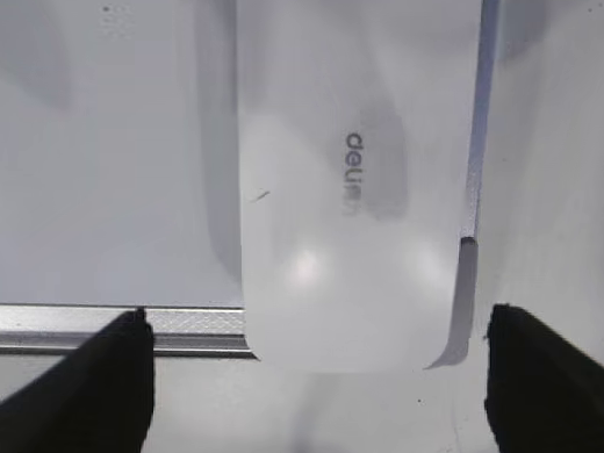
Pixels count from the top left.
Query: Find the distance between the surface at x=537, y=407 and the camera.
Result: I'd estimate 94 mm.
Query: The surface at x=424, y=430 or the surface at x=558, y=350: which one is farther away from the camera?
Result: The surface at x=424, y=430, by depth.
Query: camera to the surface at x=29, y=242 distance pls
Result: Looks like 202 mm.
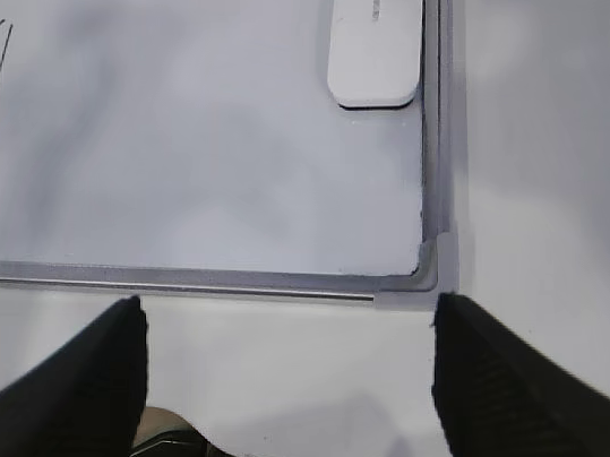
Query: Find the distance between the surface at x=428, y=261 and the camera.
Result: I'd estimate 341 mm.
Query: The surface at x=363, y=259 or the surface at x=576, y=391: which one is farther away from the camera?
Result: The surface at x=363, y=259, by depth.
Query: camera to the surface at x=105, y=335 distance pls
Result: Looks like 99 mm.
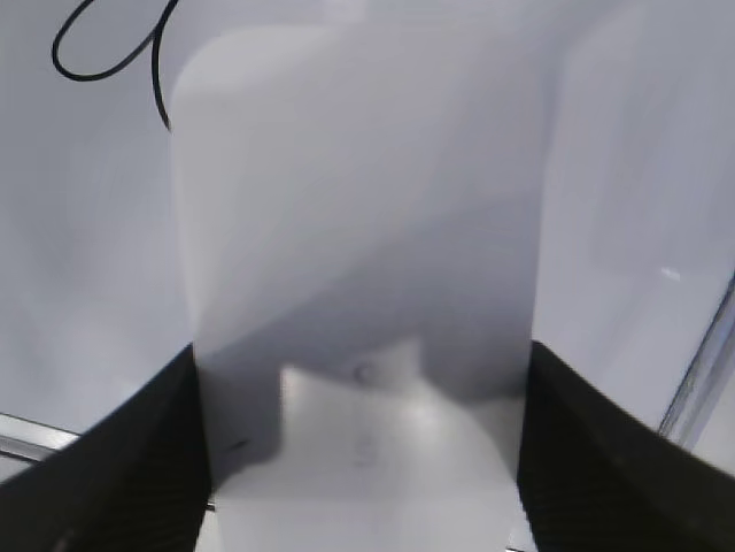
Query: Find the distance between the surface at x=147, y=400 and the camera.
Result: I'd estimate 92 mm.
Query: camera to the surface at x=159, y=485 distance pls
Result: Looks like 83 mm.
